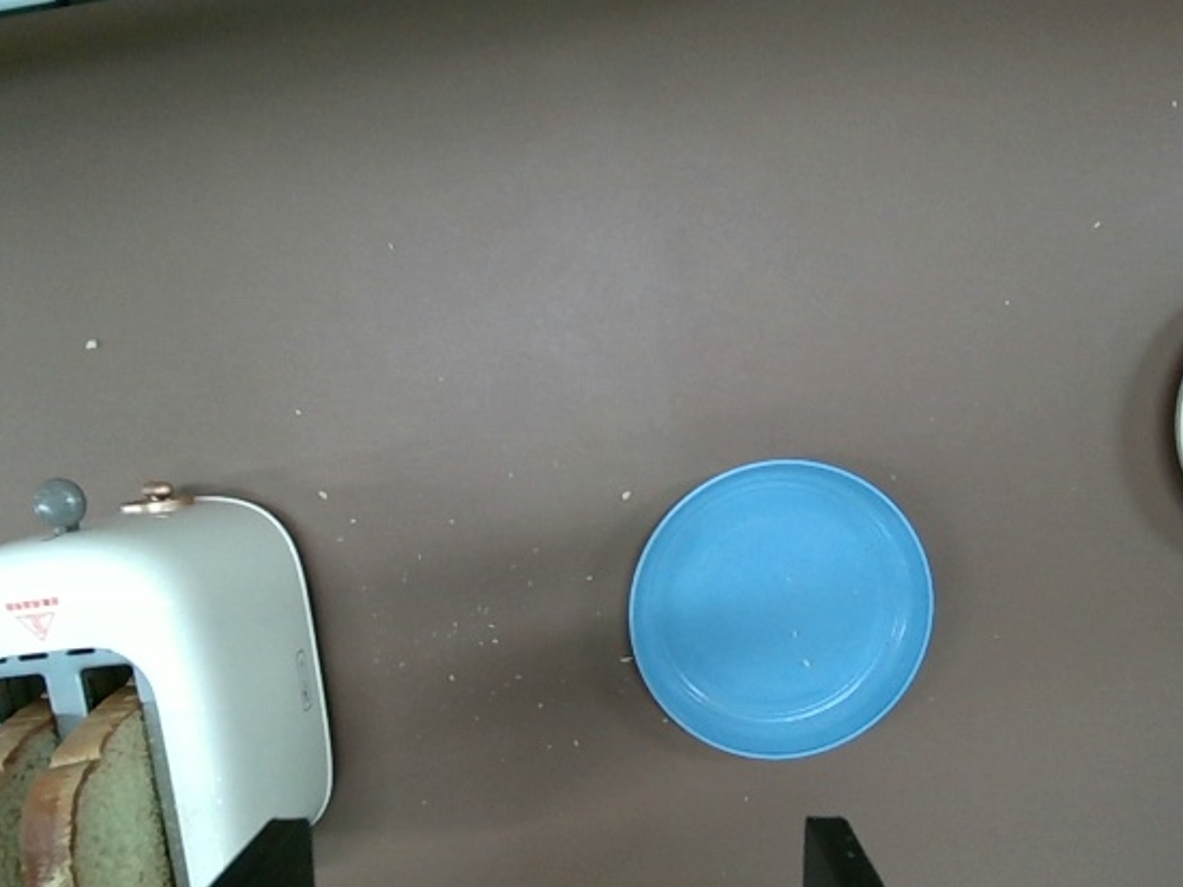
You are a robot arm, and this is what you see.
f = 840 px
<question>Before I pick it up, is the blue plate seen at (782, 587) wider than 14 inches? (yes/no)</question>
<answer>No</answer>
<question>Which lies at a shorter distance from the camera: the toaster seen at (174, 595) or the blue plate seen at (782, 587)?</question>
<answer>toaster</answer>
